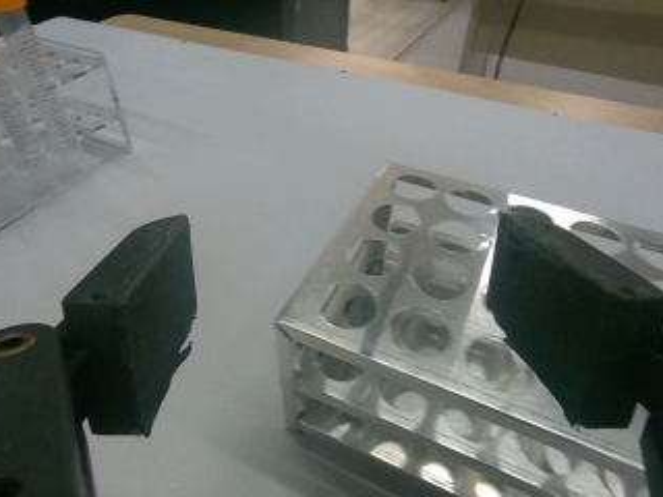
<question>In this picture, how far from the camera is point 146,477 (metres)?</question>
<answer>0.171 metres</answer>
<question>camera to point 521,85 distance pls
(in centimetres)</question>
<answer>49.3 centimetres</answer>
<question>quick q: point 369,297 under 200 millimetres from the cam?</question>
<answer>Yes</answer>
